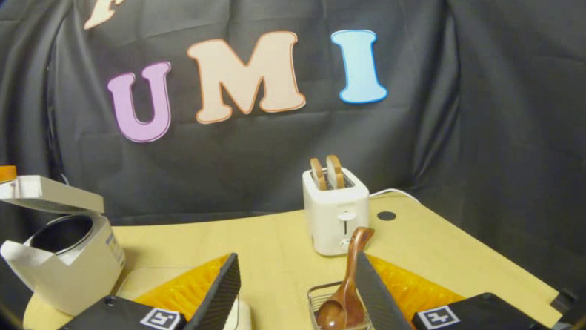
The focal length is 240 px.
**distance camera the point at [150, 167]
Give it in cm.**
roughly 53.8 centimeters

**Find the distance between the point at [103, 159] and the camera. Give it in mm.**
roughly 508 millimeters

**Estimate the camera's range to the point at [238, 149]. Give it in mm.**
roughly 568 millimeters

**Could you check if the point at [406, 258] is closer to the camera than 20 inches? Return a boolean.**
true

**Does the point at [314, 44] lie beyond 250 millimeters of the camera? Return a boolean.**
true

